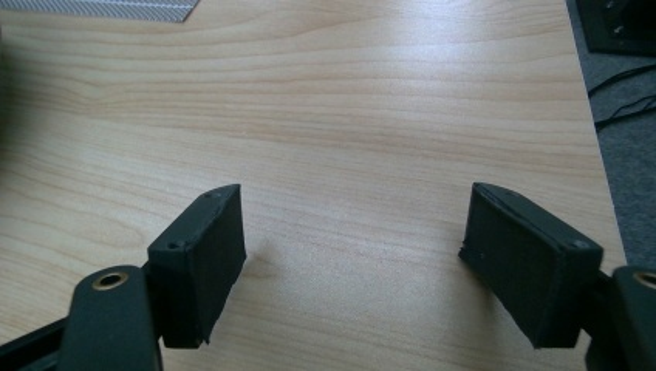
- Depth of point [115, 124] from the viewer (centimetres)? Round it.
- It's about 14 centimetres away.
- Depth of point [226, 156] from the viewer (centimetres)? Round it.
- It's about 13 centimetres away.
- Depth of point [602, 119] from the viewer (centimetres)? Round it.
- It's about 96 centimetres away.
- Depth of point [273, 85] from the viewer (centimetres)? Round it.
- It's about 15 centimetres away.
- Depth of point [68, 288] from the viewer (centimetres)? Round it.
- It's about 11 centimetres away.
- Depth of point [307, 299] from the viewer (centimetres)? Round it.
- It's about 10 centimetres away.
